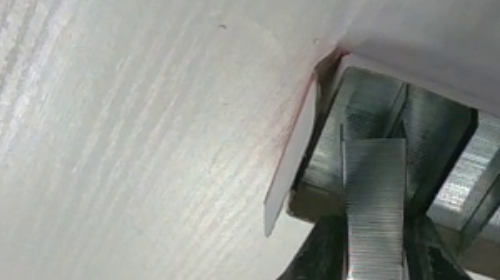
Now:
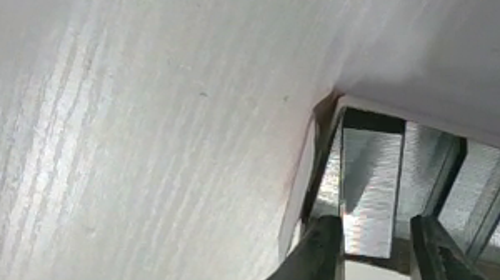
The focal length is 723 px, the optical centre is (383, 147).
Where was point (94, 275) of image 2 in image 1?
[69, 214]
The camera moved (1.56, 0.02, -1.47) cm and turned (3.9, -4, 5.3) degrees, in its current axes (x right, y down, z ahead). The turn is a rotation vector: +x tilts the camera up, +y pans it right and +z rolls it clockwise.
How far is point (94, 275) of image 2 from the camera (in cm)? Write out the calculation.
Same point in image 1: (69, 214)
Lens distortion: small
Without the rotation = (69, 214) rotated by (-3.9, 4, -5.3) degrees = (134, 288)
Parallax in x = 134 - 94 = 40 px
Pixels from centre = 134 - 383 = -249 px
Depth = (focal length · move right - pixels from centre · move ahead) / parallax = (723 · 1.56 - (-249) · (-1.47)) / 40 = (1127.88 - 366.03) / 40 = 761.85 / 40 = 19.0 cm
